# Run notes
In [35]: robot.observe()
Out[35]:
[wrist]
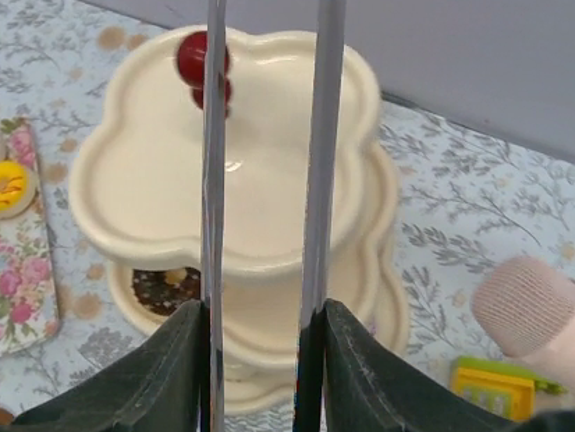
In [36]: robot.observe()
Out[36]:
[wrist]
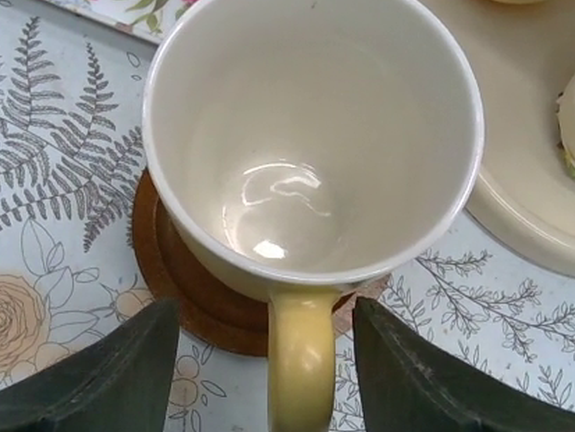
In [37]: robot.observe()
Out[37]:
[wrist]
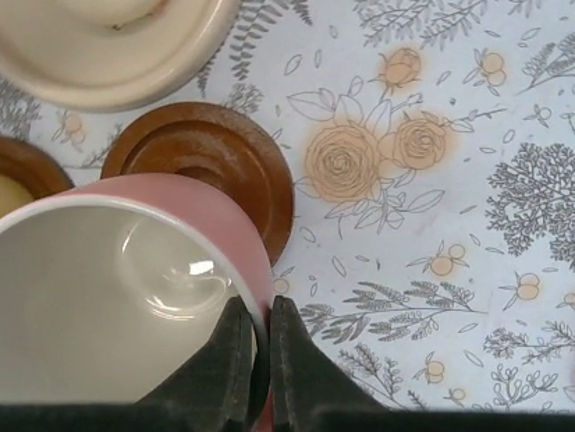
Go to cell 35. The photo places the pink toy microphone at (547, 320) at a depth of 242 millimeters.
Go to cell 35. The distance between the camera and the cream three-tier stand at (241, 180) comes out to 327 millimeters.
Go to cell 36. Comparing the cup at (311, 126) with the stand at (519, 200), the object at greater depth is the stand.
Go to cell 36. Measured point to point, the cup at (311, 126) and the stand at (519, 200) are 112 millimeters apart.
